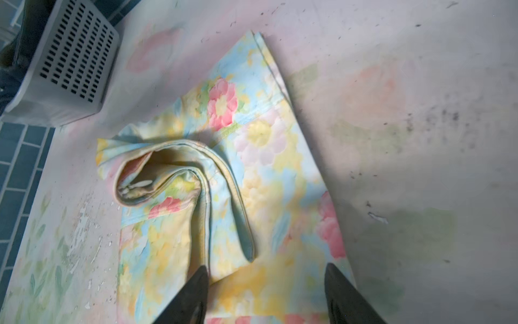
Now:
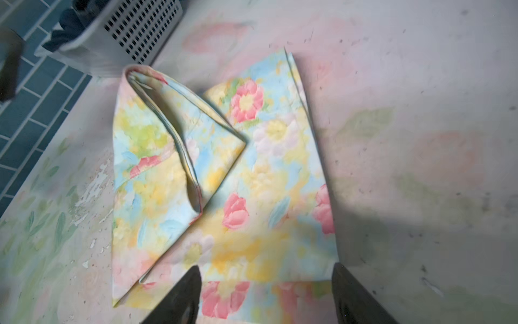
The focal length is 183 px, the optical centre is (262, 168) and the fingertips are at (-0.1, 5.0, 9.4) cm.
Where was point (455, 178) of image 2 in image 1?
[380, 109]
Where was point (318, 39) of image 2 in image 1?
[242, 19]
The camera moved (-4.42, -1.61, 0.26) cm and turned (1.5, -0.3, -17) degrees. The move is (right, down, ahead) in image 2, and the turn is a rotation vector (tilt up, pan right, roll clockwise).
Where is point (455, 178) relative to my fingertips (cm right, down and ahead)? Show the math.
In image 1: (380, 109)
Lens distortion: small
Corrected for the turn = (380, 109) rotated by (-1.5, 0.3, 17) degrees = (392, 151)
Shift in x = 392 - 455 = -63 px
Pixels from centre = 392 - 262 = 130 px
Depth = (focal length × move right - pixels from centre × move ahead) / shift = (183 × (-4.42) - 130 × 0.26) / (-63) = (-808.86 - 33.8) / (-63) = -842.66 / (-63) = 13.4 cm
Right of the camera = (x - centre x) × depth / focal length = (455 - 262) × 13.4 / 183 = 14.1 cm
Down from the camera = (y - centre y) × depth / focal length = (178 - 168) × 13.4 / 183 = 0.7 cm
From the fingertips = (right, down, depth) - fingertips = (14.1, 0.7, 13.4) - (-0.1, 5.0, 9.4) = (14.2, -4.3, 4.0) cm
Is that point where the fingertips would close? no
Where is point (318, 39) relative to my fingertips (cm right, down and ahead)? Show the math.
In image 1: (242, 19)
Lens distortion: small, but non-square pixels can throw off triangulation
Depth ≈ 23.7 cm
Right of the camera ≈ 7.2 cm
Down from the camera ≈ -15.7 cm
From the fingertips = (right, down, depth) - fingertips = (7.2, -15.7, 23.7) - (-0.1, 5.0, 9.4) = (7.3, -20.7, 14.3) cm
Is that point where the fingertips would close? no
